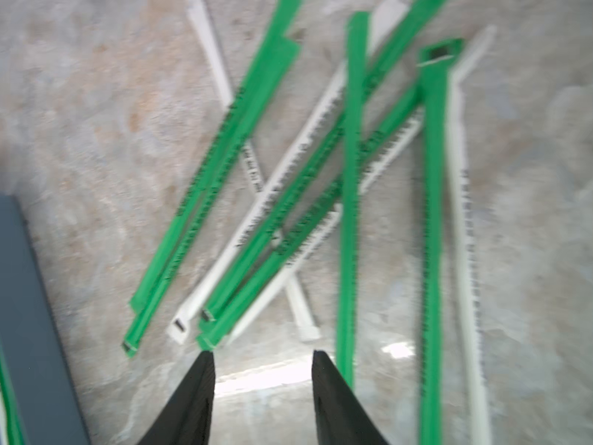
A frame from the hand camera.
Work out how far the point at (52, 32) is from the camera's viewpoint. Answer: about 7.4 inches
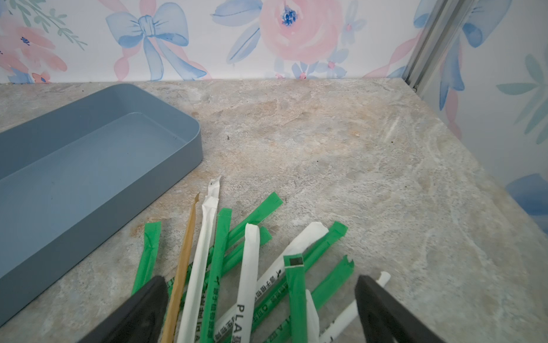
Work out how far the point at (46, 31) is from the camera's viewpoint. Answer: about 13.4 inches
